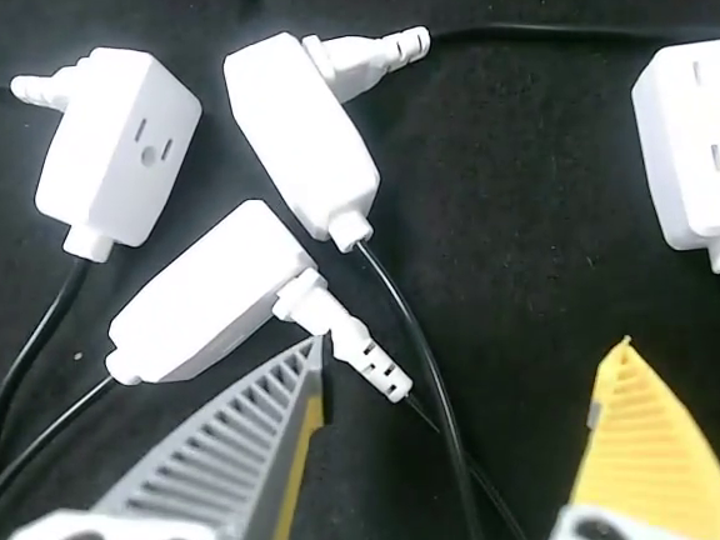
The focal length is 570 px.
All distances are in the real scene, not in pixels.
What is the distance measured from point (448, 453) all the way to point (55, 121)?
155 mm

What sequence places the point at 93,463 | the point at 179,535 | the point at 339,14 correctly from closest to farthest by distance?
the point at 179,535 → the point at 93,463 → the point at 339,14

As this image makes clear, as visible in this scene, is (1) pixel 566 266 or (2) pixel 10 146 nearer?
(1) pixel 566 266

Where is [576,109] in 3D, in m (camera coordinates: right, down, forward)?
(0.061, -0.045, 0.161)

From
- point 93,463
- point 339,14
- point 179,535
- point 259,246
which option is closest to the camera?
point 179,535

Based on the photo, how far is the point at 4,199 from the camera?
0.580 feet

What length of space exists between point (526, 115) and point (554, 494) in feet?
0.330

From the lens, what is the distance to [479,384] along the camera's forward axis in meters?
0.147

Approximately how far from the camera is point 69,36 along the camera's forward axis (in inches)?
7.32

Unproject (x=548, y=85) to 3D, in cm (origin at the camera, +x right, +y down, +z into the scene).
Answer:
(5.4, -5.3, 16.3)

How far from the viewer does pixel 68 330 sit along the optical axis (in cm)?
16.4

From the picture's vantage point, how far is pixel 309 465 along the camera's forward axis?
0.484 ft

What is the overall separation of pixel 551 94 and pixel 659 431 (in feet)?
0.332

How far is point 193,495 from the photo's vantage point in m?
0.082

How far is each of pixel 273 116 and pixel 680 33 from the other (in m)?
0.119

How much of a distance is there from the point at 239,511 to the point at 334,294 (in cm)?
8.2

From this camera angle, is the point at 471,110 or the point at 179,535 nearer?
the point at 179,535

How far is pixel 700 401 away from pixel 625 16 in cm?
10.9

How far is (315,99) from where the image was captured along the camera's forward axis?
143 mm

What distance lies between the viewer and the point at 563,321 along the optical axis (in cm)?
14.8

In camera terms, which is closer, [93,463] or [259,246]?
[259,246]

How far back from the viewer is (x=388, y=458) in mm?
146

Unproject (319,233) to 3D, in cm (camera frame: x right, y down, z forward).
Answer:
(-1.1, -1.0, 14.8)
